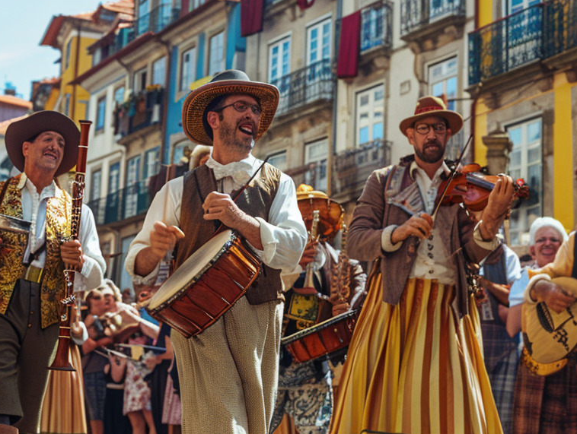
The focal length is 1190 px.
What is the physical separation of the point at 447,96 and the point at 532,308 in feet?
67.2

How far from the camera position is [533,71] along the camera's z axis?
25097mm

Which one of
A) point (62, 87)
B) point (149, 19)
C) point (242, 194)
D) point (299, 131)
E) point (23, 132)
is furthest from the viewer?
point (62, 87)

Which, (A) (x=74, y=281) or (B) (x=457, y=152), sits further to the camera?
(B) (x=457, y=152)

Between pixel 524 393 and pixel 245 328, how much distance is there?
3342mm

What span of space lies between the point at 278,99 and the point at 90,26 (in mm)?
49322

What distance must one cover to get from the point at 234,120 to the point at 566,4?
64.6 feet

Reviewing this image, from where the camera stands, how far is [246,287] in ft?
17.4

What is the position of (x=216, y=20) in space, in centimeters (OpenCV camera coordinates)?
(-241, -658, 4008)

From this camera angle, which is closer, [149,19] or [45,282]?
[45,282]

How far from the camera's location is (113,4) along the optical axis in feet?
178

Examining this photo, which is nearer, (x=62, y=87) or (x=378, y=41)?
(x=378, y=41)

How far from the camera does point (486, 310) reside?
9313 millimetres

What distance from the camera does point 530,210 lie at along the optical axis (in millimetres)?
25012

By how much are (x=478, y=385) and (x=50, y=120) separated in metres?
2.88

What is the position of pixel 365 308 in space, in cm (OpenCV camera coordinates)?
(46, 55, 716)

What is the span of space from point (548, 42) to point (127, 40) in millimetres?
26009

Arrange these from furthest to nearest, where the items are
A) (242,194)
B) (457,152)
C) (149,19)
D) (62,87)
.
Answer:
(62,87), (149,19), (457,152), (242,194)

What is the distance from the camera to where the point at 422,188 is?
7187 millimetres

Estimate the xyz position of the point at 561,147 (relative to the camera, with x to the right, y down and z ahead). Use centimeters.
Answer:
(554, -141, 2464)

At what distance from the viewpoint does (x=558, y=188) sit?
2451 cm

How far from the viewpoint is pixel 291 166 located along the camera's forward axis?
3414 centimetres

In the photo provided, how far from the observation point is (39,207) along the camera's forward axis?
6705 mm
